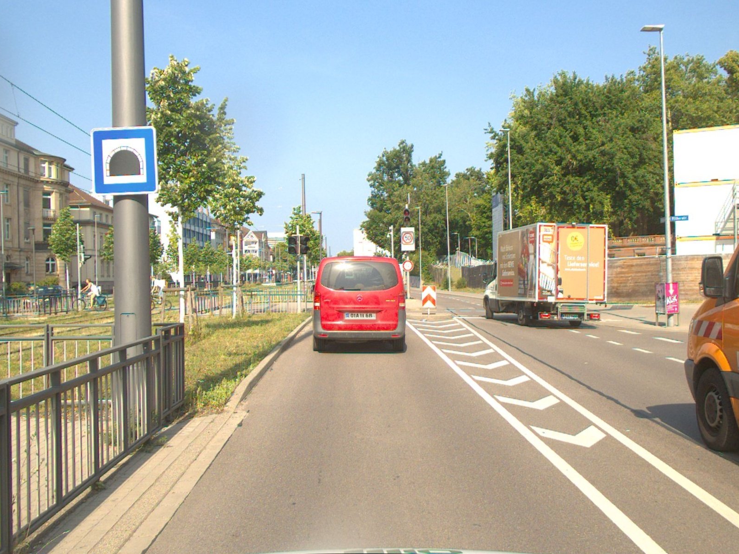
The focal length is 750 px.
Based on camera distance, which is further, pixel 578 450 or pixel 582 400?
pixel 582 400

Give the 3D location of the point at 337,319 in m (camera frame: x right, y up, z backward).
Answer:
(-0.60, -0.76, -14.15)

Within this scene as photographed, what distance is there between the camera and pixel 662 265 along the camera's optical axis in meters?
34.6

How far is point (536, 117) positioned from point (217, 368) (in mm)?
51056

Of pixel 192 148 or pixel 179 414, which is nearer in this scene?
pixel 179 414

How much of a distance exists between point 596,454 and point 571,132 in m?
52.3

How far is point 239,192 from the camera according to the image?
82.7 feet

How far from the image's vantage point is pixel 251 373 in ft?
35.8

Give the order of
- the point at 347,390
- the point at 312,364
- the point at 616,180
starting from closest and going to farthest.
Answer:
the point at 347,390 → the point at 312,364 → the point at 616,180

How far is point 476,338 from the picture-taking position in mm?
18038

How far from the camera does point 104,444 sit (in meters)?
5.37

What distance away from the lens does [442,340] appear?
17450 mm

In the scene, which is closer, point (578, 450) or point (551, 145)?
point (578, 450)

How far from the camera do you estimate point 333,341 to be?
14.9 metres

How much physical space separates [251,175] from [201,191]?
9.03m

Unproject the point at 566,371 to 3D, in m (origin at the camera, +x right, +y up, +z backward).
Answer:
(3.10, -1.42, -11.78)

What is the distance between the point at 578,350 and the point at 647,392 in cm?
546

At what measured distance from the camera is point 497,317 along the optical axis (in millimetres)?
27277

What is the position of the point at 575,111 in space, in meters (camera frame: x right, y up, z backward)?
(16.20, 12.39, -58.71)

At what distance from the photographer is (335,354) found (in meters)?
14.4

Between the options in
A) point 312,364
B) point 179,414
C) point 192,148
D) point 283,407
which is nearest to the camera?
point 179,414

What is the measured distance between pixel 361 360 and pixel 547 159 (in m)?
42.9

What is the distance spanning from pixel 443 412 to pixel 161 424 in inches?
121
